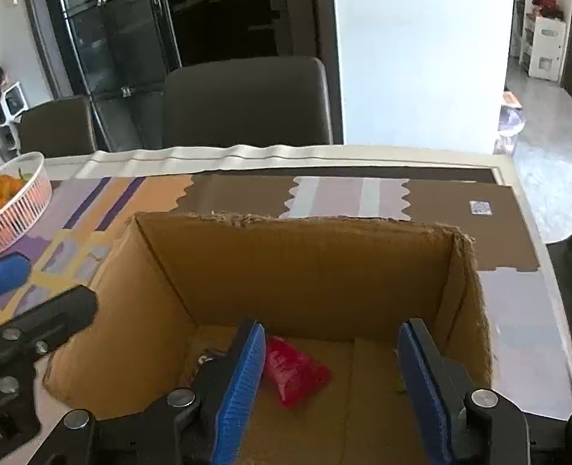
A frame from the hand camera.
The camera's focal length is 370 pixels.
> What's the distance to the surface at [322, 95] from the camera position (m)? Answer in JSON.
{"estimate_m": 0.645}
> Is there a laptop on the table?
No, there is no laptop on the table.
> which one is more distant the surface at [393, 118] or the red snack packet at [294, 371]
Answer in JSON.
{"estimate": "surface at [393, 118]"}
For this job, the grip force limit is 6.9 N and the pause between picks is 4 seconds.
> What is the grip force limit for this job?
The grip force limit is 6.9 N.
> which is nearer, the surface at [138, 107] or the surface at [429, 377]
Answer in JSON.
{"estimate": "surface at [429, 377]"}
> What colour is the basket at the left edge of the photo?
The basket is white.
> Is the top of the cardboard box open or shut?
Open at the top.
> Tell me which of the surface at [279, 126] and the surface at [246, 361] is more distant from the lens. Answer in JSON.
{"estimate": "surface at [279, 126]"}
